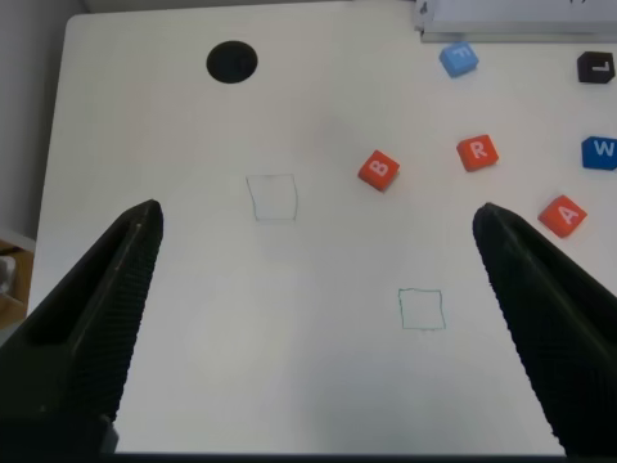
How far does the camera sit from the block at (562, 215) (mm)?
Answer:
~398 millimeters.
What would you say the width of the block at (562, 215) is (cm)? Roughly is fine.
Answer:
~3 centimeters.
